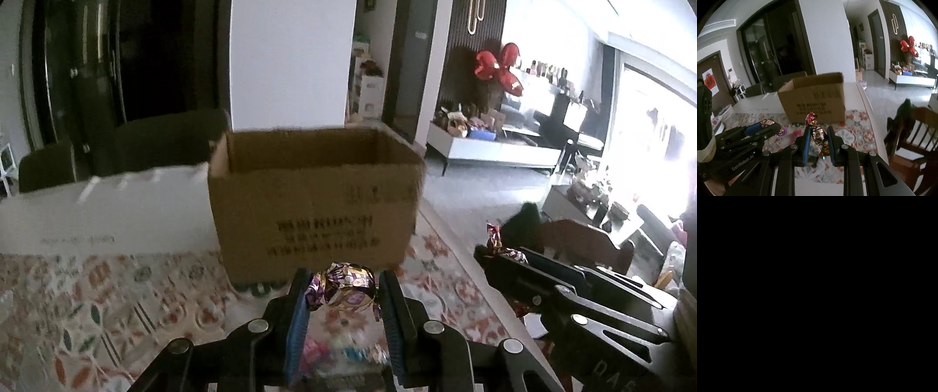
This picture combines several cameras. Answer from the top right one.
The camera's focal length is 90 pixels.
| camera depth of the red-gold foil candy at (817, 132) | 11 cm. |
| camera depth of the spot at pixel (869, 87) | 189 cm. |
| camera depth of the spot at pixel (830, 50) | 114 cm. |
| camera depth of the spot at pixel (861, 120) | 32 cm. |
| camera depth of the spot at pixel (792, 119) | 37 cm. |
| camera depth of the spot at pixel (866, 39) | 263 cm. |
